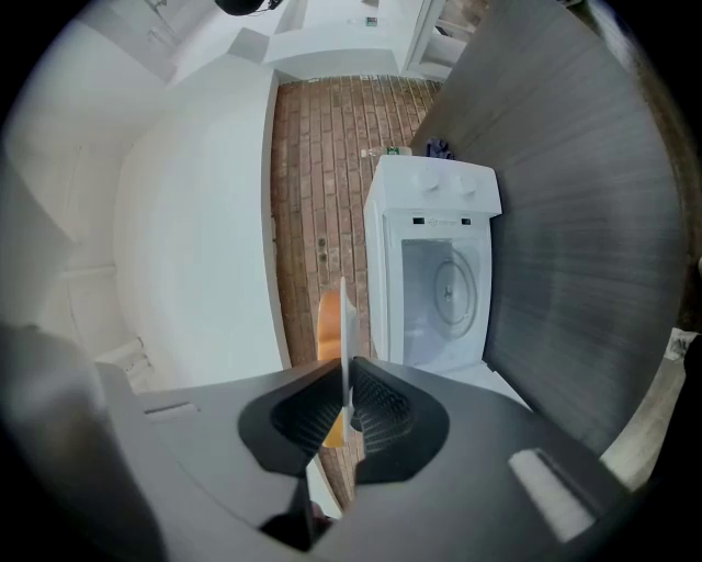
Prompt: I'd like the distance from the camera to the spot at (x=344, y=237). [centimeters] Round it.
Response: The spot at (x=344, y=237) sits about 75 cm away.

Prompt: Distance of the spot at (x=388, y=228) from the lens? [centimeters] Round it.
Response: 28 cm from the camera.

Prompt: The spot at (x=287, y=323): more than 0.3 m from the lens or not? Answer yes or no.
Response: Yes.

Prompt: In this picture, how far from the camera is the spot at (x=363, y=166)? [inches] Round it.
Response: About 27 in.

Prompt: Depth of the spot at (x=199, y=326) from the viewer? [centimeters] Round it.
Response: Around 67 cm.

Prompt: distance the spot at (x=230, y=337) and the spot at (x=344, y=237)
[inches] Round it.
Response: 29 in

